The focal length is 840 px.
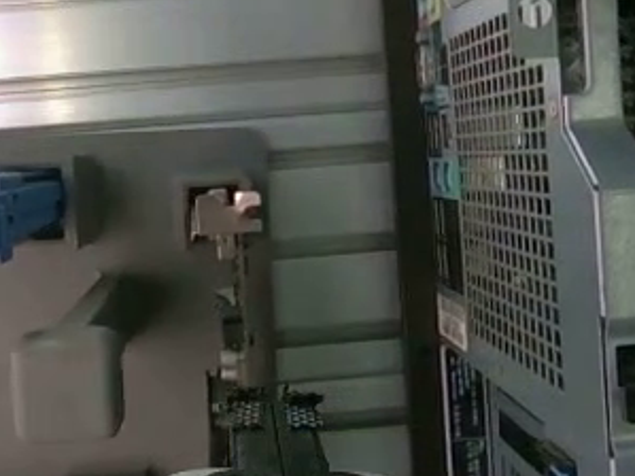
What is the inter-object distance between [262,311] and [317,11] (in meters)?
0.135

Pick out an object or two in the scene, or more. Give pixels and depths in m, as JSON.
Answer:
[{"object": "gpu", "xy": [232, 370], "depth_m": 0.305}]

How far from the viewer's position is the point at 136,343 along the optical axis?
1.203ft

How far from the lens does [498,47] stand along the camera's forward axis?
26.9 centimetres

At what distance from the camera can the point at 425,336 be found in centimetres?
36.9

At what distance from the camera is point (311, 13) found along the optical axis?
0.366 m

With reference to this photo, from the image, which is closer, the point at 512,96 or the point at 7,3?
the point at 512,96

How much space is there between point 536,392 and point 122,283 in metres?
0.182

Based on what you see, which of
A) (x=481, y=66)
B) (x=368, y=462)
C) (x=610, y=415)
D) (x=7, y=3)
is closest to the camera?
(x=610, y=415)

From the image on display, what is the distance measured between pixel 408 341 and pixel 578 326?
14.3cm

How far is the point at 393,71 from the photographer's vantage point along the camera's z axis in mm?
356

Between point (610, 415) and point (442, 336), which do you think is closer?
point (610, 415)

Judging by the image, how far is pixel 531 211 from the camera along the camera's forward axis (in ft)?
0.834

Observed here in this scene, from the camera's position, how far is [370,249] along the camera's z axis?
1.249ft

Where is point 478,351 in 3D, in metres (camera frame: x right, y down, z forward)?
(0.059, 0.041, 0.321)

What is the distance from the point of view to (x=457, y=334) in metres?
0.346

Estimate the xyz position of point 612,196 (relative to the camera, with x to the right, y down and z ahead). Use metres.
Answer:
(0.072, -0.011, 0.213)

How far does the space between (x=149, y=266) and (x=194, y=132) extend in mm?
62
